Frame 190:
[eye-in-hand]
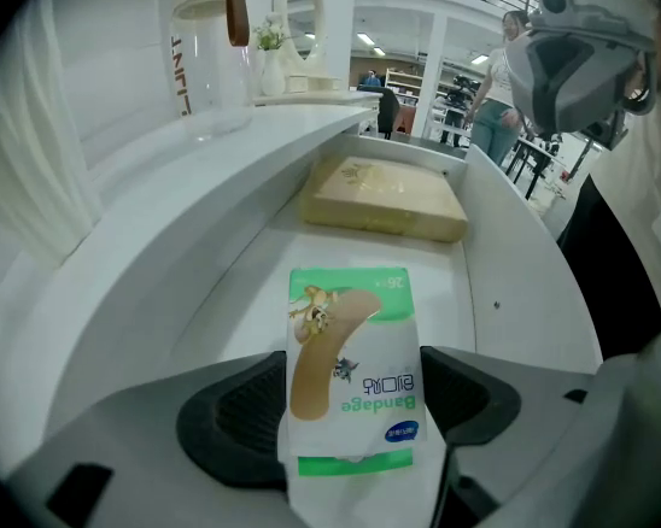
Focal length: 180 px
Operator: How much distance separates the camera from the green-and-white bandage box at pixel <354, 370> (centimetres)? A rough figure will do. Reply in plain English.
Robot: By my estimate, the green-and-white bandage box at pixel <354, 370> is 9 cm from the camera.
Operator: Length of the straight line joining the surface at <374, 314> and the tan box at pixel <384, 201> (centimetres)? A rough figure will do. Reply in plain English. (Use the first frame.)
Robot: The estimated distance from the tan box at pixel <384, 201> to the surface at <374, 314> is 16 cm.
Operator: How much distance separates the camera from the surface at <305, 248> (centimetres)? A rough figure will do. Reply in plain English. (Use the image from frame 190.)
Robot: The camera is separated from the surface at <305, 248> by 21 cm.
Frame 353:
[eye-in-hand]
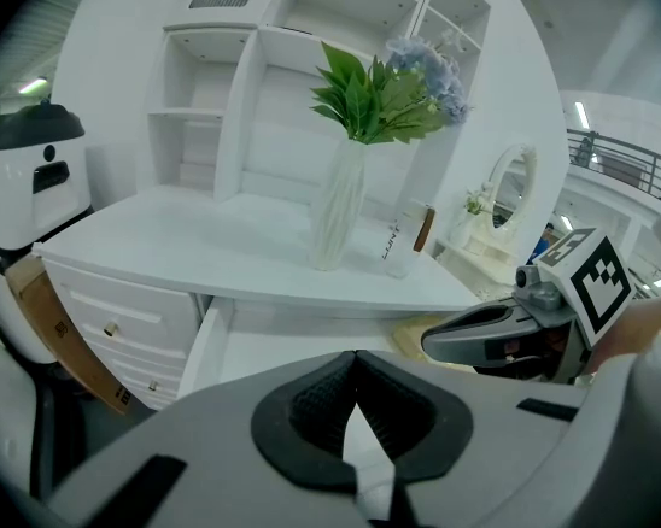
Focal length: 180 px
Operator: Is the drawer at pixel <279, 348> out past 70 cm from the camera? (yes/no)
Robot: no
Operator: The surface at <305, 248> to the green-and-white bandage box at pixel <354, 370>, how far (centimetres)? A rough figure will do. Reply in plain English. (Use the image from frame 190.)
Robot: Between the surface at <305, 248> and the green-and-white bandage box at pixel <354, 370>, the distance is 15 cm.
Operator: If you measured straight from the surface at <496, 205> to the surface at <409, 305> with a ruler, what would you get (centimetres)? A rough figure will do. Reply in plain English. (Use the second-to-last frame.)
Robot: Straight-line distance, the surface at <496, 205> to the surface at <409, 305>: 19 cm.
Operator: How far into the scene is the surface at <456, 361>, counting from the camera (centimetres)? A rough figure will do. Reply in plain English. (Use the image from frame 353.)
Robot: The surface at <456, 361> lies at roughly 13 cm from the camera.
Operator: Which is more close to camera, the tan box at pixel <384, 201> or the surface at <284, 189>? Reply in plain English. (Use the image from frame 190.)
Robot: Of the tan box at pixel <384, 201> and the surface at <284, 189>, the shallower in depth is the tan box at pixel <384, 201>.
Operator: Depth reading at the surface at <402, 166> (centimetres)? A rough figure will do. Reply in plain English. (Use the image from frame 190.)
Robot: The surface at <402, 166> sits 28 cm from the camera.
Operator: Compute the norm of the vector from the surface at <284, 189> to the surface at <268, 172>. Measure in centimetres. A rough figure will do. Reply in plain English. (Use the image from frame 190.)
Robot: The 3D distance between the surface at <284, 189> and the surface at <268, 172> comes to 16 cm.
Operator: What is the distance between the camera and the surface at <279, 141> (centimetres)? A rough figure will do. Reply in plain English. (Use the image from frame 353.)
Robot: The range from the camera to the surface at <279, 141> is 61 cm.
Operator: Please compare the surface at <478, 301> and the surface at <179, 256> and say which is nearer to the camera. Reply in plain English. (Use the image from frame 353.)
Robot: Comparing how far the surface at <478, 301> and the surface at <179, 256> are from the camera, the nearer is the surface at <179, 256>.
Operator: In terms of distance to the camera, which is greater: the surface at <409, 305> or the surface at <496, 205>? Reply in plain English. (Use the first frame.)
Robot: Of the surface at <409, 305> and the surface at <496, 205>, the one farther from the camera is the surface at <496, 205>.
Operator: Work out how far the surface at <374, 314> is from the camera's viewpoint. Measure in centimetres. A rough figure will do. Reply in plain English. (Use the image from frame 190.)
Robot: The distance from the camera to the surface at <374, 314> is 10 cm.
